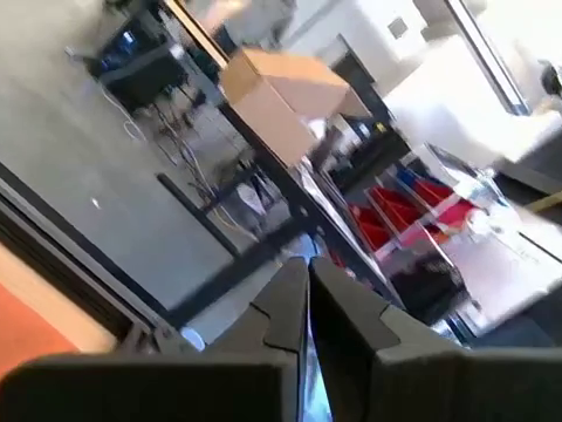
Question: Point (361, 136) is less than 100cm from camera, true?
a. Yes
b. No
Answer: b

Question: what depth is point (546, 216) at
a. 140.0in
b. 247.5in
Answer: a

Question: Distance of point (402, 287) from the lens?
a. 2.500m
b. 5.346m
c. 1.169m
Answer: a

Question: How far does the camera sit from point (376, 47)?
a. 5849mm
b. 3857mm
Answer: b

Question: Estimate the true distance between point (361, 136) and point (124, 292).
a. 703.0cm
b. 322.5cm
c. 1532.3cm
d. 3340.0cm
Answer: b

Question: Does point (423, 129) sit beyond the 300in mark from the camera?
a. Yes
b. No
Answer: b

